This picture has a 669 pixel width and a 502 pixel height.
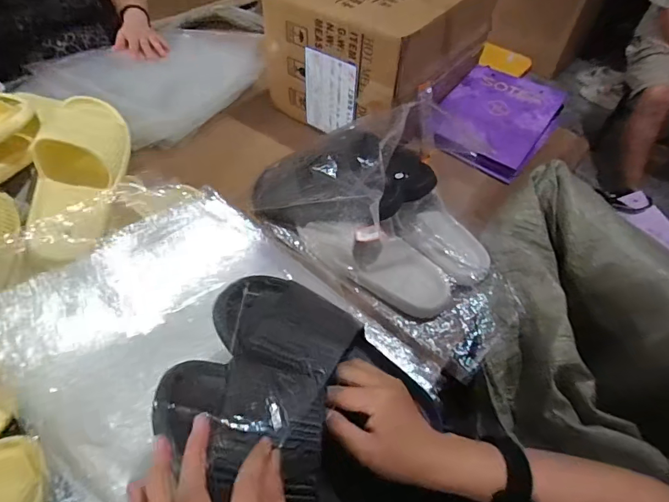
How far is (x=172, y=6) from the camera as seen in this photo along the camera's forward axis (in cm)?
193.1

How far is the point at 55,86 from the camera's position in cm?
81.1

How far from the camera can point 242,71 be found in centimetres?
88.2

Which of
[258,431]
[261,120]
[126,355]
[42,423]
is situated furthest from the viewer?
[261,120]

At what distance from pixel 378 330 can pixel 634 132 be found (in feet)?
4.329

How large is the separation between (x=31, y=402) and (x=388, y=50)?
610mm

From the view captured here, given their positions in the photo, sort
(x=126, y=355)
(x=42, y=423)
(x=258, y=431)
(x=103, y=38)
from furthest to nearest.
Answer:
(x=103, y=38)
(x=126, y=355)
(x=42, y=423)
(x=258, y=431)

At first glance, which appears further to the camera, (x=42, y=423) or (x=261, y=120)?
(x=261, y=120)

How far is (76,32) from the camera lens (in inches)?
40.06

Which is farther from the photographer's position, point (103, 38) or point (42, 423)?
point (103, 38)

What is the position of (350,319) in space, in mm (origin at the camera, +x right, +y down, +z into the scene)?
(17, 69, 444)

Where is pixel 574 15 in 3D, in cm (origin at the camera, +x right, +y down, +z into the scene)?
(98.8, -96.8, 168.5)

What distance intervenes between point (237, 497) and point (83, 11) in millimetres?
1155

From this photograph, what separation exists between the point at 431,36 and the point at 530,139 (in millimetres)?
273

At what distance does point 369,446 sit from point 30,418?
33.5 cm

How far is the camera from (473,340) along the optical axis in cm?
59.2

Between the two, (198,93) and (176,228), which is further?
(198,93)

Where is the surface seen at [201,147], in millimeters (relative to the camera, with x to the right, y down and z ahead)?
(-237, -187, 772)

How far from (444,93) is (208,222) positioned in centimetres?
51.7

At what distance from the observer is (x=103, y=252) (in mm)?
545

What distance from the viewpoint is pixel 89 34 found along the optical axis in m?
1.033

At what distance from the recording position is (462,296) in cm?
60.7

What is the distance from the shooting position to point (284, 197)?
626mm
